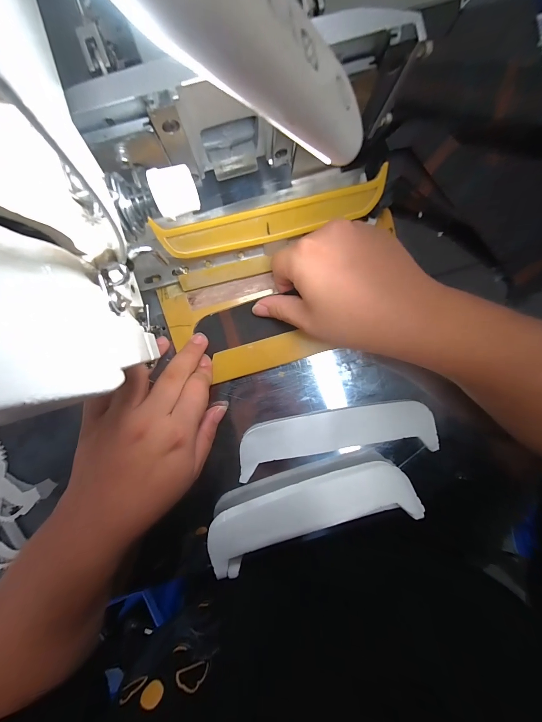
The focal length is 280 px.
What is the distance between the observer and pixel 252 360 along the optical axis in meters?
0.266

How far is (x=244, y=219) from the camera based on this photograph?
0.221 meters

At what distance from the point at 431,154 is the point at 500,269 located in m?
0.126

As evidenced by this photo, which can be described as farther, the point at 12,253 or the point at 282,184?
the point at 282,184

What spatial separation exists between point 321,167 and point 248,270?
0.339 feet

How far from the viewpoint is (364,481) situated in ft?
0.890

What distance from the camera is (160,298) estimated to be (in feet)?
0.845

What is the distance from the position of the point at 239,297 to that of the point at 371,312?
12.1cm

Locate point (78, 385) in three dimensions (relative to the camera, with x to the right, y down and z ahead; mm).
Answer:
(-94, 12, 138)

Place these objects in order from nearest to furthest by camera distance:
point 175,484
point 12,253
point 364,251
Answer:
point 12,253 < point 364,251 < point 175,484

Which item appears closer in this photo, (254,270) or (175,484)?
(175,484)

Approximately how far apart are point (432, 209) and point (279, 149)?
0.153 metres

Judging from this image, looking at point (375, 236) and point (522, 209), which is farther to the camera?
point (522, 209)

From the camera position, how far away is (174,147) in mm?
191

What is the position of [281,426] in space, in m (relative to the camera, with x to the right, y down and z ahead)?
(0.010, 0.064, 0.277)

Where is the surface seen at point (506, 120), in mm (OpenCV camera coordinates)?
(196, -200, 234)

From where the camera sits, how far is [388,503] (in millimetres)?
261

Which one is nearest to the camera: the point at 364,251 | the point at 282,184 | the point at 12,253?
the point at 12,253

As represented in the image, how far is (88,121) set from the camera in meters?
0.156

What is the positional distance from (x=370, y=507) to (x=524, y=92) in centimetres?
37.6

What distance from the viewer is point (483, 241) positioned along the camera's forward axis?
0.861 ft

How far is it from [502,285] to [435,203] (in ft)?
0.351

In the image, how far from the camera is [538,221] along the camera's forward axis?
0.248 metres
